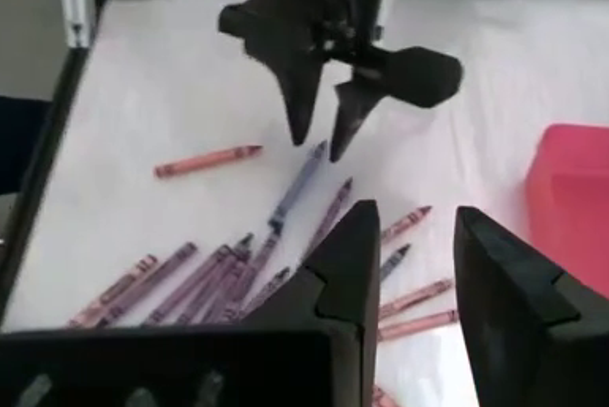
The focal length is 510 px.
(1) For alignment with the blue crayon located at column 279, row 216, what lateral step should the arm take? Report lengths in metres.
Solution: Left 0.089 metres.
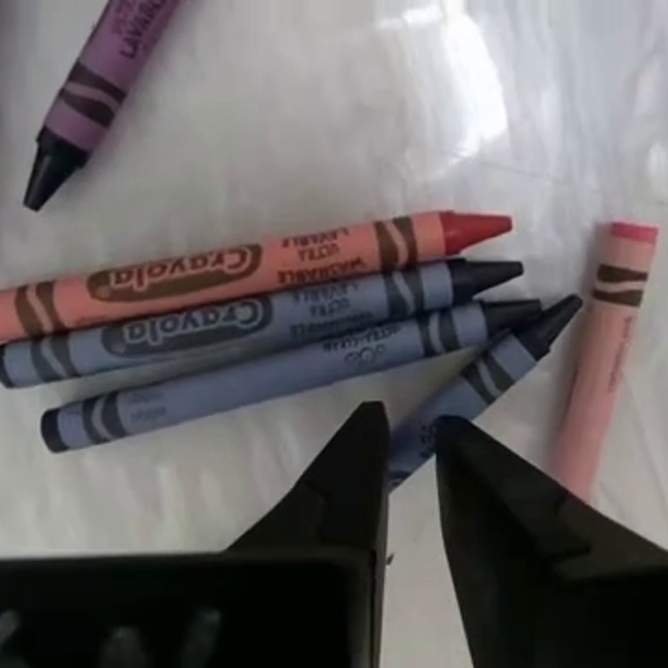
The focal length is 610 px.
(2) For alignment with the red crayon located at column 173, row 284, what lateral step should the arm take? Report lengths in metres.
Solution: Left 0.044 metres.
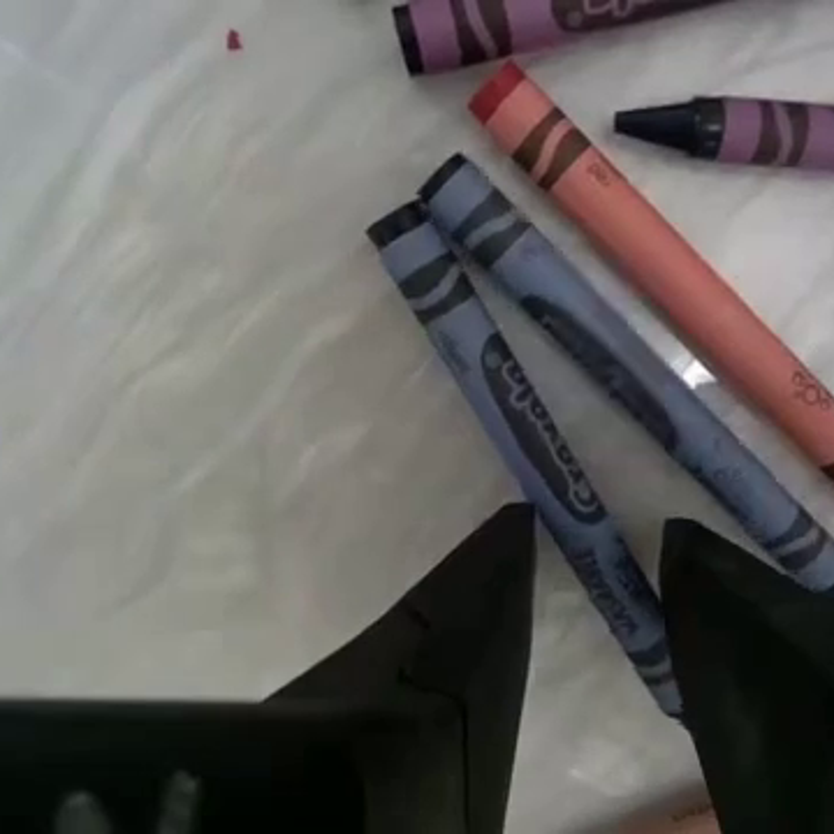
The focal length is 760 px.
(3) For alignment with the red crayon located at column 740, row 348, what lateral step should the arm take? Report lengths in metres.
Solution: Right 0.020 metres.
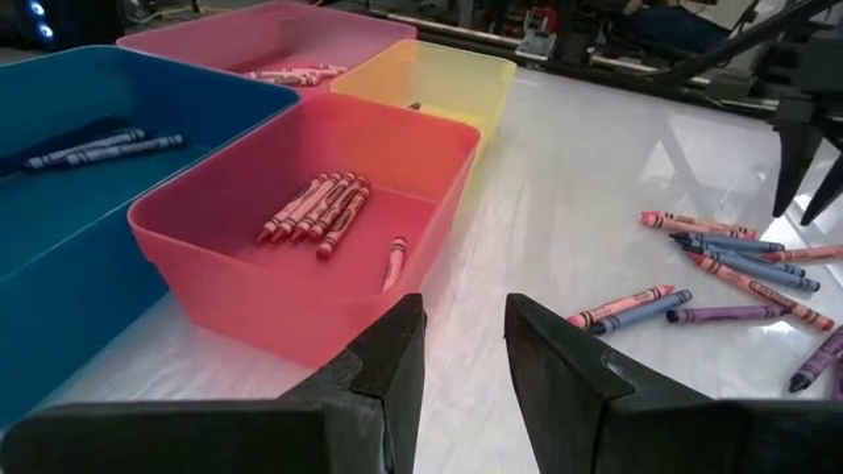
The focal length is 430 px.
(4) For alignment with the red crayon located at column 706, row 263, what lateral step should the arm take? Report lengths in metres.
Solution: Right 0.196 metres.
